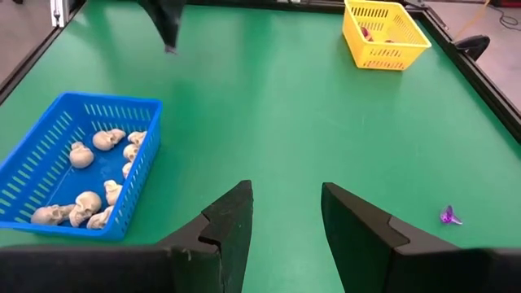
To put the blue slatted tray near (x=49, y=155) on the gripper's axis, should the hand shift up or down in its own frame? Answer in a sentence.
The gripper should go down.
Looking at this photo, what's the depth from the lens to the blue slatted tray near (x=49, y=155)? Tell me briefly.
Roughly 265 mm.
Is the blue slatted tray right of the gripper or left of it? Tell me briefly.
Going by the photo, left.
